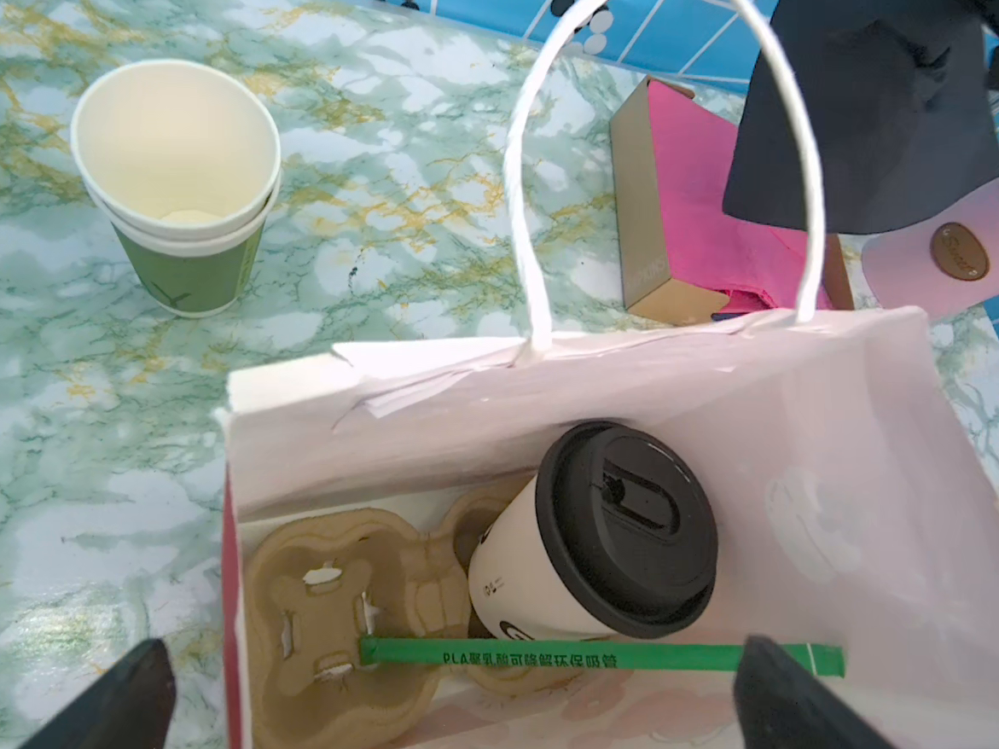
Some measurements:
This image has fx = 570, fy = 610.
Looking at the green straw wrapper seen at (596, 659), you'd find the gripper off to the left in this shot.
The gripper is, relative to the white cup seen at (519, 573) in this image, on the left.
